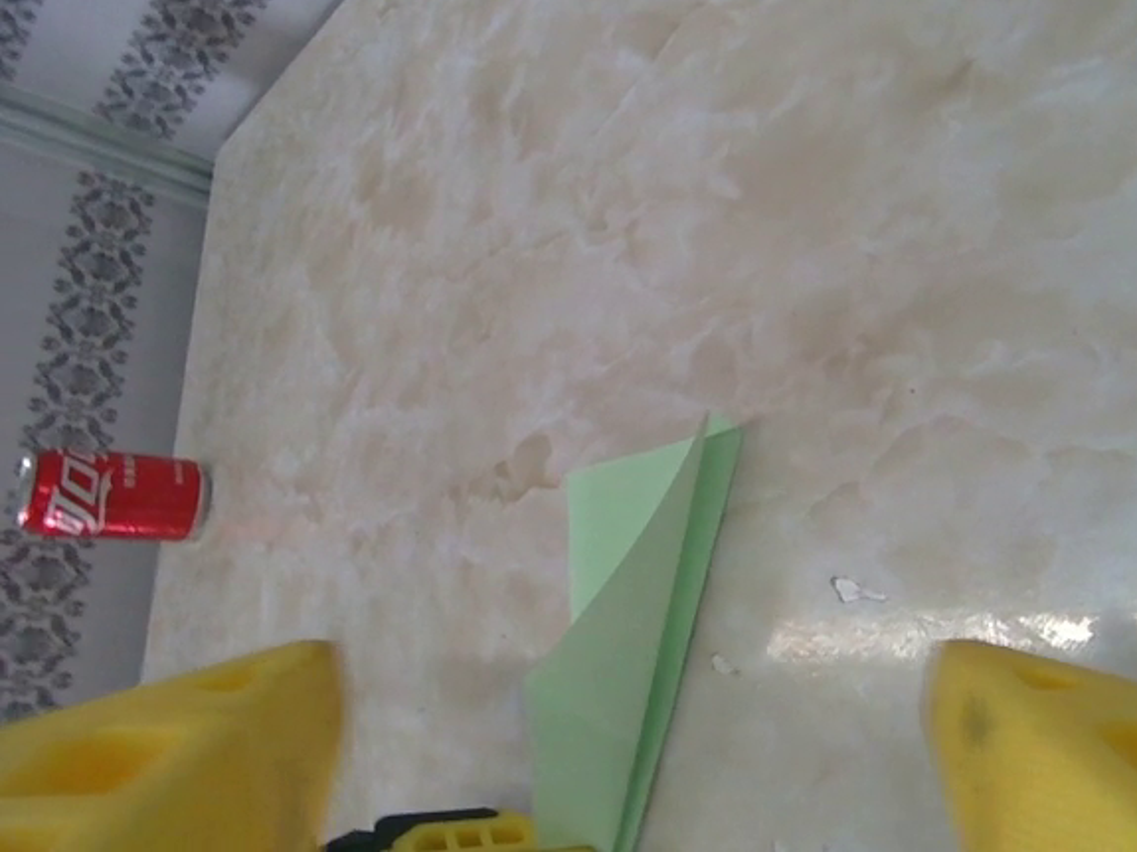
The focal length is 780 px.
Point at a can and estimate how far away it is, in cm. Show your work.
Pixel: (76, 495)
Edge pixels: (112, 539), (115, 454)
Apparent span = sqrt((115 - 112)^2 + (539 - 454)^2) = 85 px
Physical span ≈ 6.3 cm
Distance = focal length * physical span / apparent span = 780 * 6.3 / 85 = 57.8 cm
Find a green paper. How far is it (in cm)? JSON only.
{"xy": [643, 511], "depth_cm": 28.4}
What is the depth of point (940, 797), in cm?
19.4
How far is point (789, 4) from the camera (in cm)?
28.2
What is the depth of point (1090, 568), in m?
0.181
